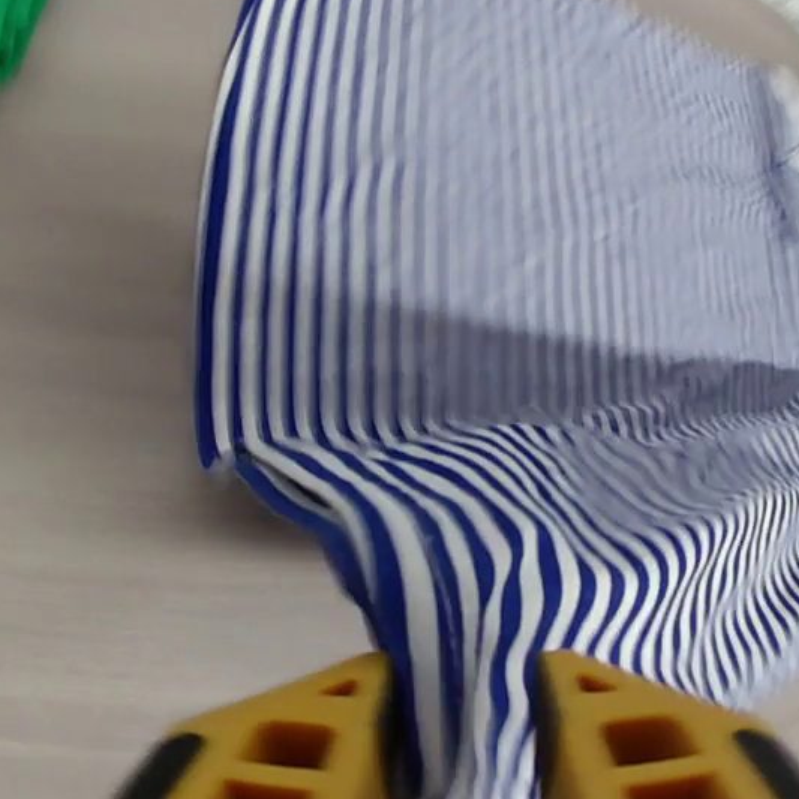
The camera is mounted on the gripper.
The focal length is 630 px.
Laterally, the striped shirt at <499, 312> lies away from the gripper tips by 0.020 m right.
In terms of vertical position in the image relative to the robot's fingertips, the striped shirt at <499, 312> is further up.
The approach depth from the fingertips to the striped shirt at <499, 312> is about 0.170 m.
